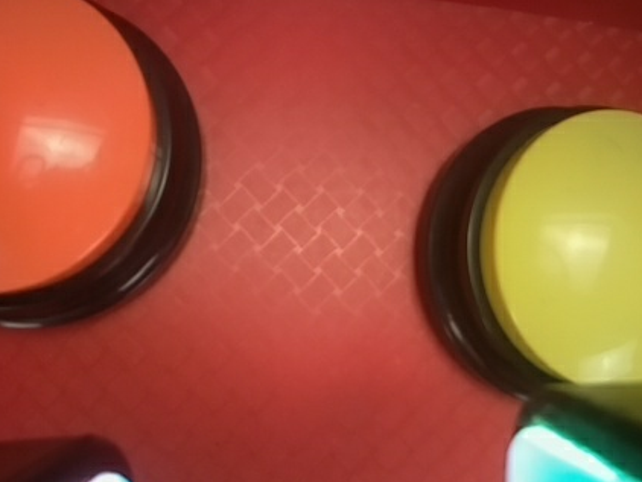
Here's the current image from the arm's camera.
(1) Find the distance between pixel <140, 213> and the camera.
Solution: approximately 11.6 centimeters
(2) Find the distance between pixel <600, 43> and the camera.
Solution: approximately 16.3 centimeters
(3) Find the distance between pixel <148, 184> and the camera.
Solution: approximately 11.4 centimeters
(4) Find the distance between pixel <315, 344> and the camera.
Solution: approximately 14.4 centimeters
(5) Find the distance between pixel <379, 84> and the camera.
Solution: approximately 15.3 centimeters
(6) Find the distance between pixel <373, 432> and the camera.
Solution: approximately 14.3 centimeters
(7) From where this photo was taken, how far away is pixel <346, 315>?
Solution: approximately 14.6 centimeters
